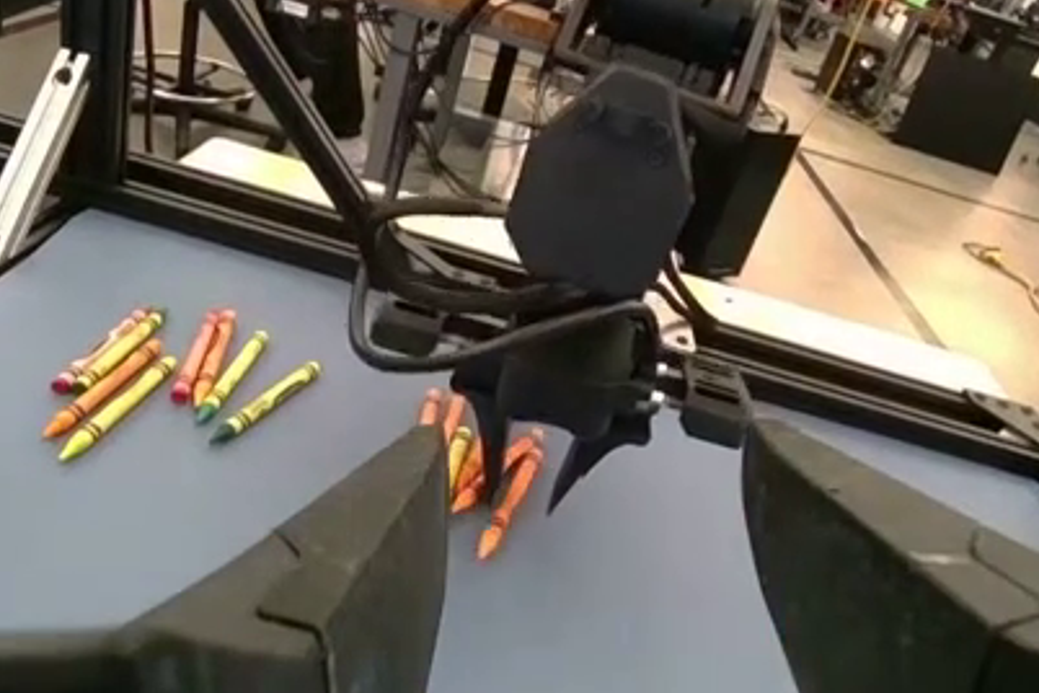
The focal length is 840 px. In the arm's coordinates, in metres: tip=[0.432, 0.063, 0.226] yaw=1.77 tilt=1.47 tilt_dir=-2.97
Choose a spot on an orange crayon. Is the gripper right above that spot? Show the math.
Orange crayon: at (94, 396)
Going straight down, the gripper lands: below the image
Gap right in the image ≈ -0.171 m
Gap up in the image ≈ 0.267 m
Image right, in the arm's axes = (cos(yaw), sin(yaw)) = (cos(1.77), sin(1.77)) = (-0.198, 0.980)
Image up, in the arm's axes = (-sin(yaw), cos(yaw)) = (-0.980, -0.198)
Move = gap right · image right + gap up · image up = -0.171 · (-0.198, 0.980) + 0.267 · (-0.980, -0.198) = (-0.228, -0.220) m
Target = tip + move = (0.432, 0.063) + (-0.228, -0.220) = (0.204, -0.157) m
Distance to move = √((-0.228)² + (-0.220)²) = 0.317 m
Lined up (within 0.02 m)? 0.317 ≥ 0.02, so no
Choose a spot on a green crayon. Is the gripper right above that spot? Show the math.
Green crayon: at (301, 376)
Going straight down, the gripper lands: below the image
Gap right in the image ≈ -0.079 m
Gap up in the image ≈ 0.322 m
Image right, in the arm's axes = (cos(yaw), sin(yaw)) = (cos(1.77), sin(1.77)) = (-0.198, 0.980)
Image up, in the arm's axes = (-sin(yaw), cos(yaw)) = (-0.980, -0.198)
Move = gap right · image right + gap up · image up = -0.079 · (-0.198, 0.980) + 0.322 · (-0.980, -0.198) = (-0.300, -0.141) m
Target = tip + move = (0.432, 0.063) + (-0.300, -0.141) = (0.132, -0.078) m
Distance to move = √((-0.300)² + (-0.141)²) = 0.331 m
Lined up (within 0.02 m)? 0.331 ≥ 0.02, so no
